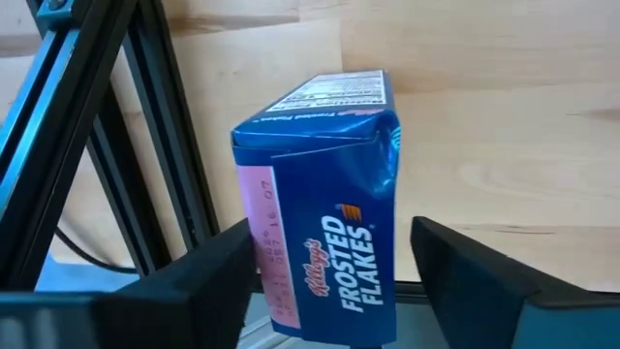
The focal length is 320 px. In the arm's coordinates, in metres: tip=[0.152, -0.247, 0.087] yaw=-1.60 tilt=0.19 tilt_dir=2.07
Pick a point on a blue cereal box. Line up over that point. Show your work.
Blue cereal box: at (325, 198)
Where the gripper would land: (341, 231)
Gap right in the picture ≈ -0.003 m
Gap up in the picture ≈ 0.027 m
Picture right, in the arm's axes = (cos(yaw), sin(yaw)) = (cos(-1.60), sin(-1.60)) = (-0.029, -1.000)
Picture up, in the arm's axes = (-sin(yaw), cos(yaw)) = (1.000, -0.029)
Move = gap right × picture right + gap up × picture up = -0.003 × (-0.029, -1.000) + 0.027 × (1.000, -0.029) = (0.027, 0.002) m
New position = tip + move = (0.152, -0.247) + (0.027, 0.002) = (0.179, -0.245) m
Distance to move = √(0.027² + 0.002²) = 0.027 m
Lined up already (within 0.02 m)? 0.027 ≥ 0.02, so no
